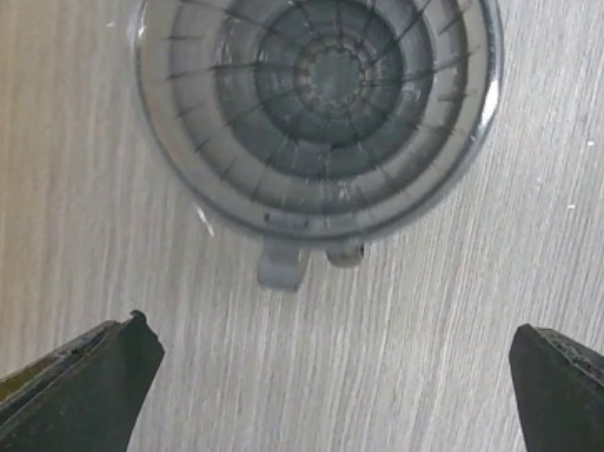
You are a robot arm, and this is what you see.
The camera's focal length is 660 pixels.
Operator: What depth does the camera see the spot at (299,12) at? In cm, please.
Robot: 23.1 centimeters
Operator: I want to know how far the spot at (224,85) is from the camera. In cm, please.
Robot: 21.9 centimeters
Operator: Tell me the distance from the camera to the spot at (249,32). In cm, please.
Robot: 22.4 centimeters
Operator: Estimate the distance from the camera to the spot at (556,169). In cm, please.
Robot: 34.5 centimeters
Operator: Work out how far the spot at (274,349) is from the camera's viewpoint. In cm, please.
Robot: 38.0 centimeters
Operator: Let me know the depth of the spot at (137,194). In cm, please.
Robot: 37.5 centimeters
Operator: Tell me the distance from the camera to the spot at (456,157). In cm, please.
Robot: 18.6 centimeters
